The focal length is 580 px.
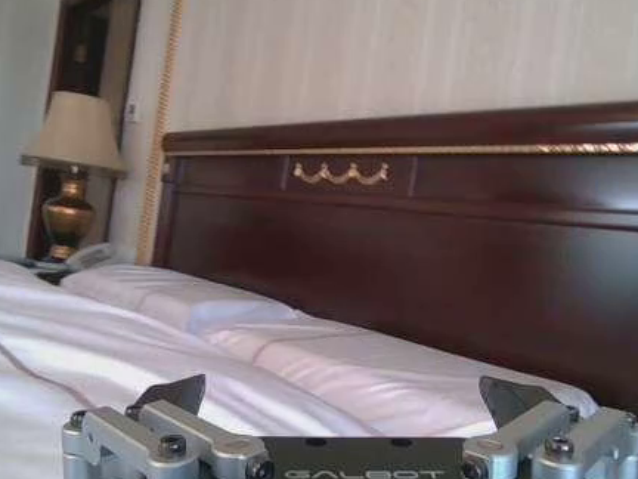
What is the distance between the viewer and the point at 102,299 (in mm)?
1644

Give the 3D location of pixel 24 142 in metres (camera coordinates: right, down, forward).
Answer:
(-1.808, -0.593, 3.541)

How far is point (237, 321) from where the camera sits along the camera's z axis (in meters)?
1.46

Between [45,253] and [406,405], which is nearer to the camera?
[406,405]

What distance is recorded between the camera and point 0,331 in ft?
2.36

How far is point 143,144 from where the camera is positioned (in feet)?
8.27

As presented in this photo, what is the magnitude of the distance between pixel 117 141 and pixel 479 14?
6.273ft

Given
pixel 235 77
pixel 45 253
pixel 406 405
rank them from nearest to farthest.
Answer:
1. pixel 406 405
2. pixel 235 77
3. pixel 45 253

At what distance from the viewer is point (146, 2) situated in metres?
2.67

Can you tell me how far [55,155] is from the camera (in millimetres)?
2330

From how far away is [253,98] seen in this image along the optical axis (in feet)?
6.47

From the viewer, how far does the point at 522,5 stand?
127.4cm

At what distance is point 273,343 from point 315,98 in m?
0.93

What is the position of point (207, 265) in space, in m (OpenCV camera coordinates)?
(-0.385, 0.091, 1.999)

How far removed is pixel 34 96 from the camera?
3544 millimetres

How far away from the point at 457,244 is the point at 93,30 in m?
3.08

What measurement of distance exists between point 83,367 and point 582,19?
3.677ft

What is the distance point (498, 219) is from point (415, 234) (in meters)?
0.21

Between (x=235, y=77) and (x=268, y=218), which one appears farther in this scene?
(x=235, y=77)

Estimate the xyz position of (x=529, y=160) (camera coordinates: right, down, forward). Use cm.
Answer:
(42.6, -16.0, 117.6)

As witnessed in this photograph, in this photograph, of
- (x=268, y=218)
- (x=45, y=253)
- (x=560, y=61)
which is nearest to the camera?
(x=560, y=61)

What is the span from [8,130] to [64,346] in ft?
10.80
